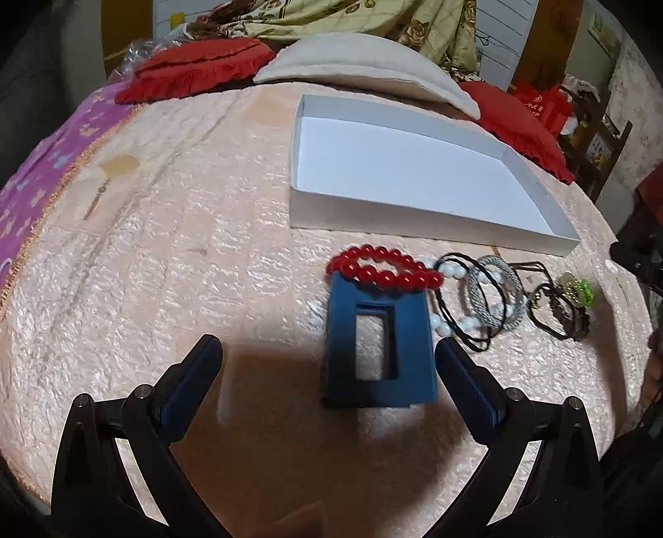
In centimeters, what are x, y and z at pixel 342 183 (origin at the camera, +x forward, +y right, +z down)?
(20.5, 1.2, -7.3)

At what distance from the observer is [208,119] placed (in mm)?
263

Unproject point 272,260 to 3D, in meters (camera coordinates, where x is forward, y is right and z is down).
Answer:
(0.154, -0.034, -0.006)

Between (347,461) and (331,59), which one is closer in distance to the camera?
(347,461)

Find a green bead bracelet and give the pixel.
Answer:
(580, 290)

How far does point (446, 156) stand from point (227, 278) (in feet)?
0.955

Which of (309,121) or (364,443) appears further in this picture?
(309,121)

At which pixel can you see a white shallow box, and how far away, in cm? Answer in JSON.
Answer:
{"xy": [431, 226], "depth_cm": 16.4}

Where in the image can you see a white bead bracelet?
[470,323]

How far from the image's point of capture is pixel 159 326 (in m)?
0.118

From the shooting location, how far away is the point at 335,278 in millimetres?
129

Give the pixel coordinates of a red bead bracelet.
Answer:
(383, 271)

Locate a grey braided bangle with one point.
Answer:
[495,291]

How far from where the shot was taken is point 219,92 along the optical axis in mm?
323

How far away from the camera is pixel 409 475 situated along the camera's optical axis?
0.092 metres

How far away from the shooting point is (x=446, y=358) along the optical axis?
3.80 inches

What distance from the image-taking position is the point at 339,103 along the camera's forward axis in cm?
26.8

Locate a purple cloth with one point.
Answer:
[37, 173]

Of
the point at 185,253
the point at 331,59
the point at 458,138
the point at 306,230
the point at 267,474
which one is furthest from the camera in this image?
the point at 331,59

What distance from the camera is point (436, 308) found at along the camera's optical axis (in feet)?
0.495

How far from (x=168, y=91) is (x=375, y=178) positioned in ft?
1.342

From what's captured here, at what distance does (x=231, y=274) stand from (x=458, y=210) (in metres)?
0.199

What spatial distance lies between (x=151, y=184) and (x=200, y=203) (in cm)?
6.9
